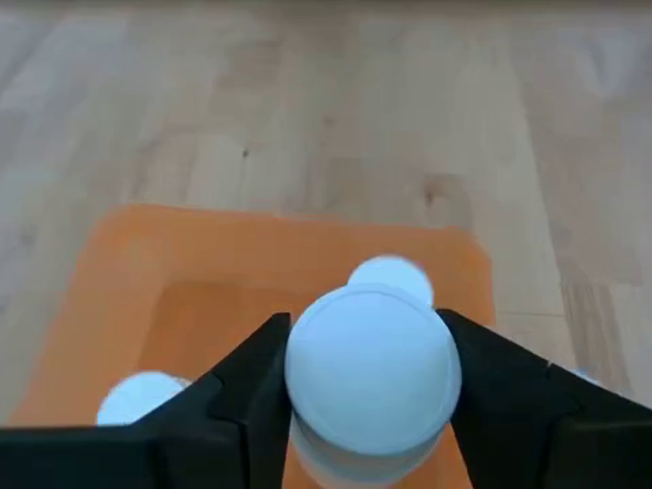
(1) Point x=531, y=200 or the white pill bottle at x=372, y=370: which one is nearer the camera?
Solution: the white pill bottle at x=372, y=370
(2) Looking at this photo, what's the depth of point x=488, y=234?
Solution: 0.274 m
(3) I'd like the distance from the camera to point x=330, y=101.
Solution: 0.333 m
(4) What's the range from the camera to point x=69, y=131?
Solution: 0.328 m
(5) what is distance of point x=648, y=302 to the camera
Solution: 0.250 m
